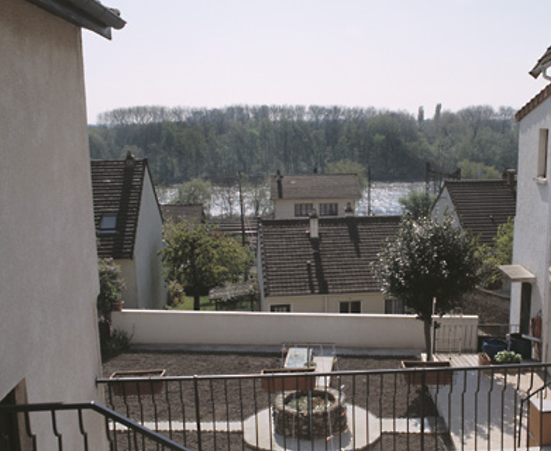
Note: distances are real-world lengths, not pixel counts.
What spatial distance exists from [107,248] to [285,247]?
6.93m

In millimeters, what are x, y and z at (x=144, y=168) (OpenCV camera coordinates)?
(-5533, -2408, 26658)

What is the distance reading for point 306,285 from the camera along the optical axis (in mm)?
23708

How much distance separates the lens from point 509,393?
11.7 meters

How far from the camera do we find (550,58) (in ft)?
41.7

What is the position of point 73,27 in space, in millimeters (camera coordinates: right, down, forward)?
(-2197, -2169, 6994)

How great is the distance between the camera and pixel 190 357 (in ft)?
48.6

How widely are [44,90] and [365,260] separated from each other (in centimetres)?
1992

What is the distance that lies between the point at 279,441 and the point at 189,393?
10.6ft

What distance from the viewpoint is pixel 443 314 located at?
14.0 m

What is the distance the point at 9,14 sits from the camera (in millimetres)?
5180

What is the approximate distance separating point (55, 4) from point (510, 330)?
14363mm

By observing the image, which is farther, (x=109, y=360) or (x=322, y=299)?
(x=322, y=299)

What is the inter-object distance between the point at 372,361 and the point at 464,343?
9.51 feet

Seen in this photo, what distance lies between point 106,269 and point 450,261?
10181 mm

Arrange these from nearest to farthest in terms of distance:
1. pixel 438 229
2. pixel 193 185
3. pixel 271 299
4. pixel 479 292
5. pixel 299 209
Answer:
1. pixel 438 229
2. pixel 271 299
3. pixel 479 292
4. pixel 299 209
5. pixel 193 185

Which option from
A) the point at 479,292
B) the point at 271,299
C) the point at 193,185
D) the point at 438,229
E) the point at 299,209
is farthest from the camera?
the point at 193,185

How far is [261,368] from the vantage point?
1371 cm

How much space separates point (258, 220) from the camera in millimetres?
26937

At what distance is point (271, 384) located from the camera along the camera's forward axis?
10248 millimetres

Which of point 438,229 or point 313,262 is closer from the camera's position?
point 438,229

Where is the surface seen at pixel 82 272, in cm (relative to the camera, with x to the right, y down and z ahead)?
(-213, 53, 697)

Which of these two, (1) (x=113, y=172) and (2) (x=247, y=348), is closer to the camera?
(2) (x=247, y=348)
